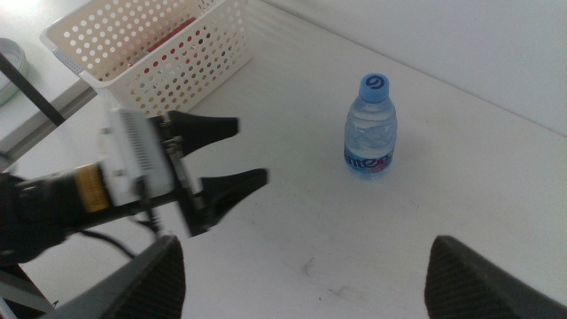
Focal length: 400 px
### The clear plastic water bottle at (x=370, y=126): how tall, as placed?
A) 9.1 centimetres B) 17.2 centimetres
B) 17.2 centimetres

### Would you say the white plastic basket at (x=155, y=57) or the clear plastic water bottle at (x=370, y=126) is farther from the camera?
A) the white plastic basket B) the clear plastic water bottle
A) the white plastic basket

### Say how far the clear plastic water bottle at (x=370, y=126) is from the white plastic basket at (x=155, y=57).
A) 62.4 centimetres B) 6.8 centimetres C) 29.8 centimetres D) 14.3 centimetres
C) 29.8 centimetres

